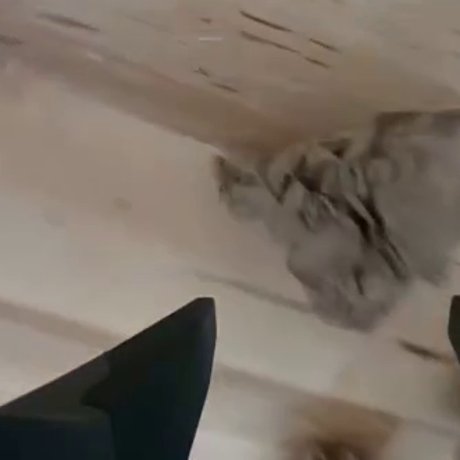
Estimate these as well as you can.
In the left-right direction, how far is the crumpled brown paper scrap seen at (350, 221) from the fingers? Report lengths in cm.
right by 1.0 centimetres
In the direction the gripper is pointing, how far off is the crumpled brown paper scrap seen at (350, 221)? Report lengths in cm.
4.5 centimetres
